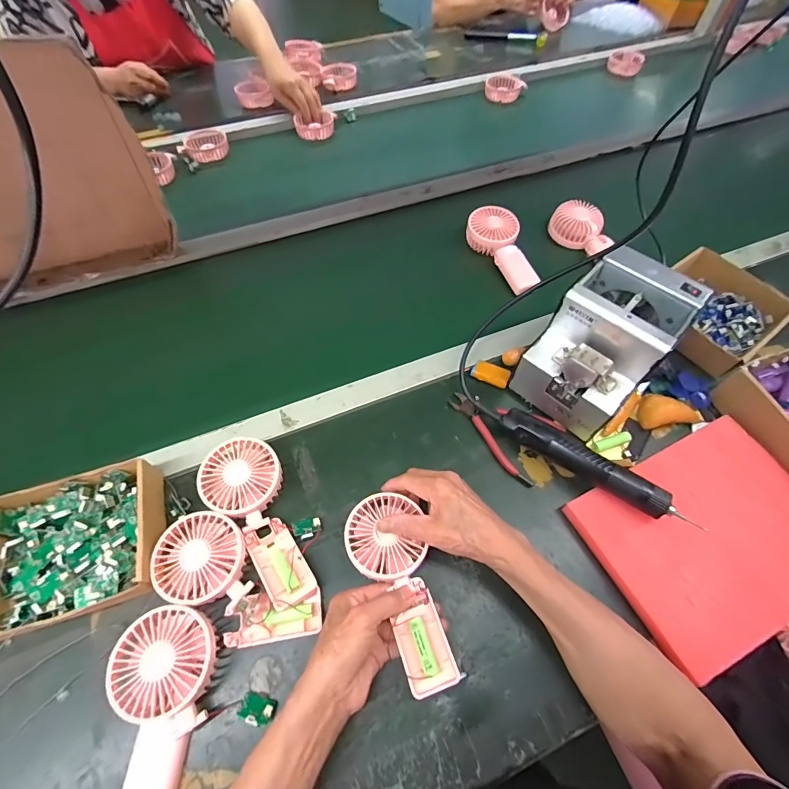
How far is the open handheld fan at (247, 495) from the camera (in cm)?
44.3
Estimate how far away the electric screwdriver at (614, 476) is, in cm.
48.6
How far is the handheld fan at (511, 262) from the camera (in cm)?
70.1
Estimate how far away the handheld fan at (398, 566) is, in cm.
41.1
